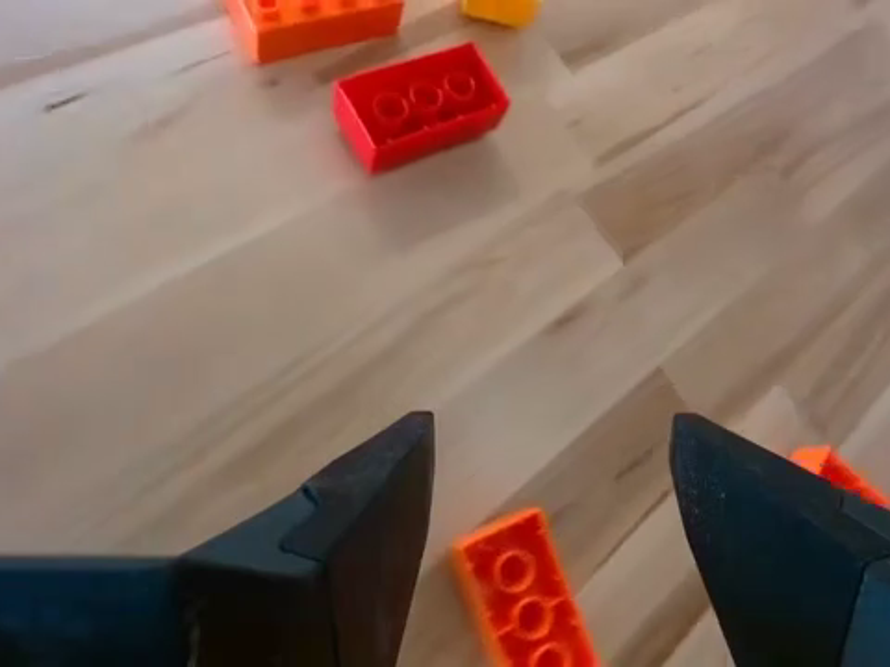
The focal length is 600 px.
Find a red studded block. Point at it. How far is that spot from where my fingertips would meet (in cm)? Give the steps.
Where the fingertips would meet: pixel (564, 444), depth ≈ 11.0 cm
Red studded block: pixel (419, 104), depth ≈ 23.8 cm
Ahead = object depth - fingertip depth = 23.8 - 11.0 = 12.8 cm
Right of the fingertips ≈ -4.5 cm
Down from the fingertips ≈ -11.2 cm
Total distance = √(ahead² + right² + down²) = √(12.8² + (-4.5)² + (-11.2)²) = 17.6 cm
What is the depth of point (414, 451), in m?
0.088
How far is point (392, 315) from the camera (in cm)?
23.2
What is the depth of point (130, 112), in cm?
22.0
